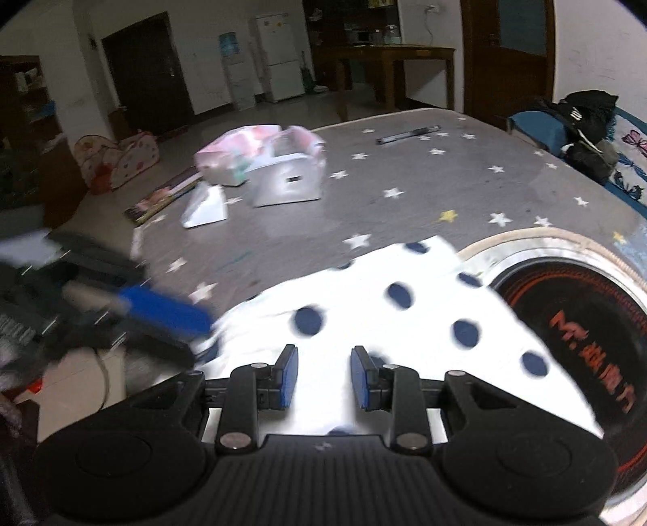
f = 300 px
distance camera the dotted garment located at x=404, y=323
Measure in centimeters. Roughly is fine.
16

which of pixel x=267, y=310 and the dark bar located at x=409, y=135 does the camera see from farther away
dark bar located at x=409, y=135

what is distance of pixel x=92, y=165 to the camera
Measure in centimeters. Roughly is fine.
271

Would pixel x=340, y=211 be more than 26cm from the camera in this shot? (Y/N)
Y

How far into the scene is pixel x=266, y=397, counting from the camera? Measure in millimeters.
90

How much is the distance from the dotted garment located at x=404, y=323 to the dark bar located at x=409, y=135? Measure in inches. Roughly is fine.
18

